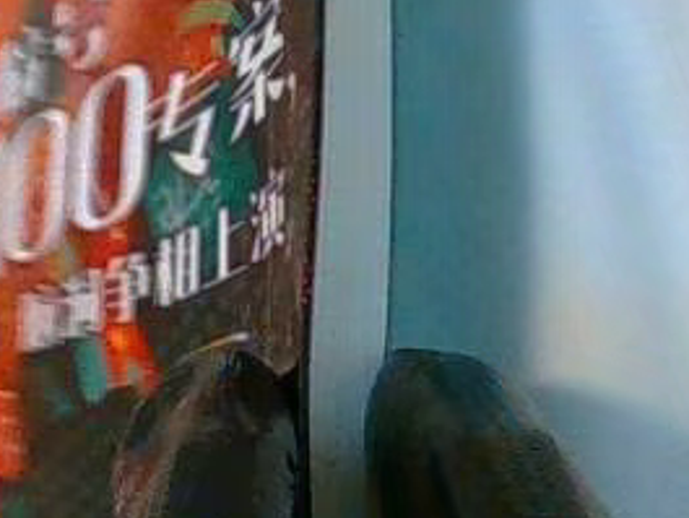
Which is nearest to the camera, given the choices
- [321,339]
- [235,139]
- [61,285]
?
[321,339]

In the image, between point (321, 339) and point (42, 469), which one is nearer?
point (321, 339)

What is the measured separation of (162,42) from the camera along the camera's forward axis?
145mm

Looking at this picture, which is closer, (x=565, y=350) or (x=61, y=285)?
(x=565, y=350)

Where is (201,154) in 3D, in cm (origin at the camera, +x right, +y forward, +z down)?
(-1.8, 13.2, -1.3)

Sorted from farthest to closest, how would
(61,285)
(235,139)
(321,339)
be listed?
(61,285) > (235,139) > (321,339)

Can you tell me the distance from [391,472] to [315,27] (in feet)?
0.168

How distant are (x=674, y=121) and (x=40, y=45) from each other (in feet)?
0.353

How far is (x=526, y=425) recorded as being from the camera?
0.083 metres

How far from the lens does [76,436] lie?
0.463 ft

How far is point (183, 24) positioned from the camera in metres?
0.141

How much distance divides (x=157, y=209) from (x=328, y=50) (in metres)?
0.037

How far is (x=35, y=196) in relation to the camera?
16.4 cm

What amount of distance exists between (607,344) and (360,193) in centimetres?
2.8

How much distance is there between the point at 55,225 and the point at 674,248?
9.2 centimetres

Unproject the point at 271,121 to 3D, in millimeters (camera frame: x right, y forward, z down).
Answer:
(-8, 118, -15)

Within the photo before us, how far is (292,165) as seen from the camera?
0.112m

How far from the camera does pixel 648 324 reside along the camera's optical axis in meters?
0.104

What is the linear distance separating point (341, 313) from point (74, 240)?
6.5cm

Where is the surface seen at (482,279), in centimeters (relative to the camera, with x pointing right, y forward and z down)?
(1.4, 11.3, 0.2)

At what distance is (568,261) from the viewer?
11.0cm

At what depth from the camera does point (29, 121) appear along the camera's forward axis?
17.1 centimetres
